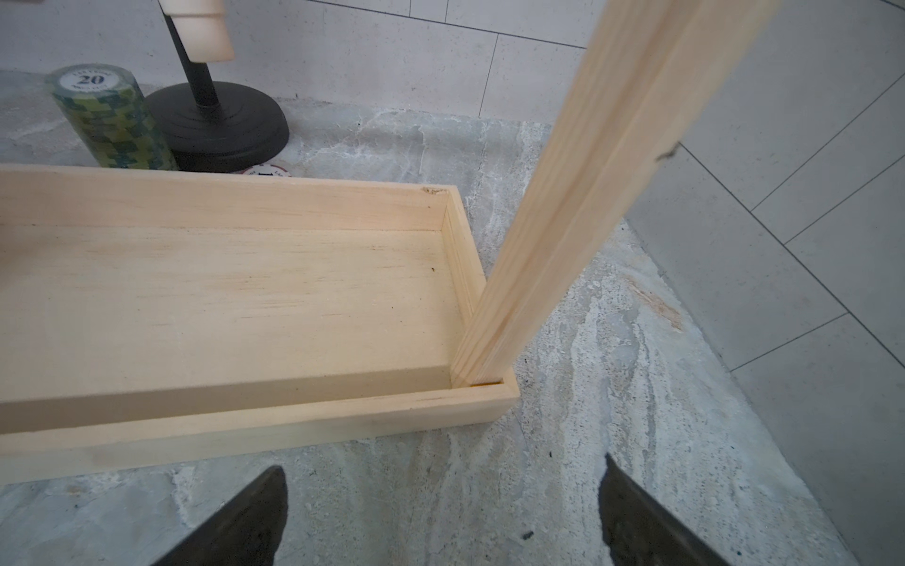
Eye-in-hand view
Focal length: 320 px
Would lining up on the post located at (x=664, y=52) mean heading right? Yes
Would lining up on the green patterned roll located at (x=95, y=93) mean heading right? No
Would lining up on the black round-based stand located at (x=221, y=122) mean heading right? No
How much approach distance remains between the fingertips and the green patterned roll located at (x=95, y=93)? 5.5 in
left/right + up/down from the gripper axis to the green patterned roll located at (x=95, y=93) Left by 7.5 in; up by 4.2 in
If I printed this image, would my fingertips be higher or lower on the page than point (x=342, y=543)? Higher
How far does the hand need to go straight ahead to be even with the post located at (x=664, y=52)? 0.2 in
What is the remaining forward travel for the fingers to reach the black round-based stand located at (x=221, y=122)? 9.2 in
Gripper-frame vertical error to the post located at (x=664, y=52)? Up by 3.9 in
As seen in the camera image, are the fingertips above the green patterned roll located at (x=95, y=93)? No
